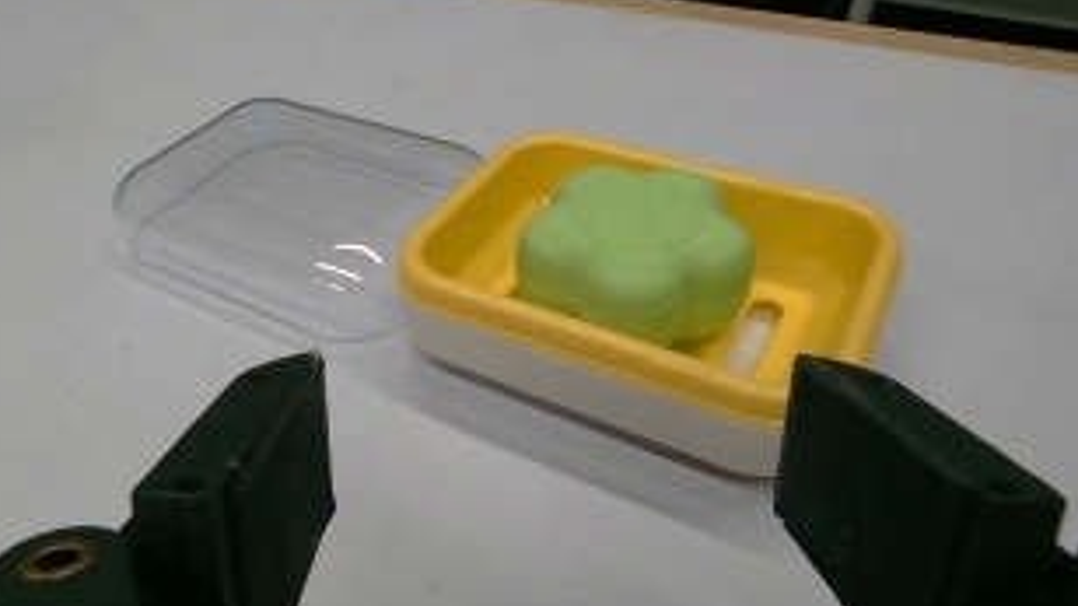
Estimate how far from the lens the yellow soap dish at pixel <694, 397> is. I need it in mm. Maybe 183 millimetres.
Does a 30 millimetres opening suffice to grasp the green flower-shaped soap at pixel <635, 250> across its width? no
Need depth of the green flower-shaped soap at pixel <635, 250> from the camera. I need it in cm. Roughly 19.7 centimetres from the viewpoint.
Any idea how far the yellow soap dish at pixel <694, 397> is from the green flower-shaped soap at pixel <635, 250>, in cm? roughly 4.2 centimetres
